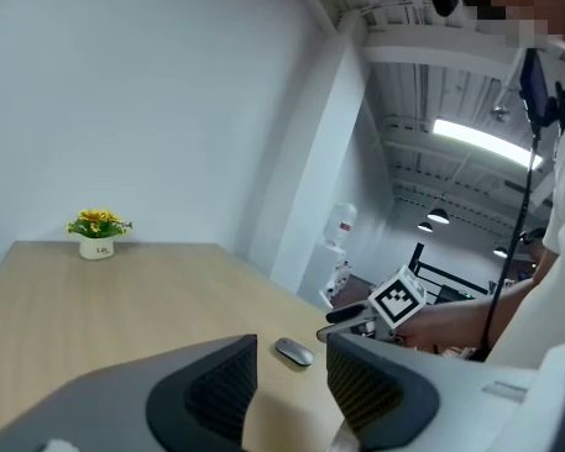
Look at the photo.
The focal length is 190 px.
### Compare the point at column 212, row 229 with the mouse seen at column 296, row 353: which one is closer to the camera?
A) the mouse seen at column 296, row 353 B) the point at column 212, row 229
A) the mouse seen at column 296, row 353

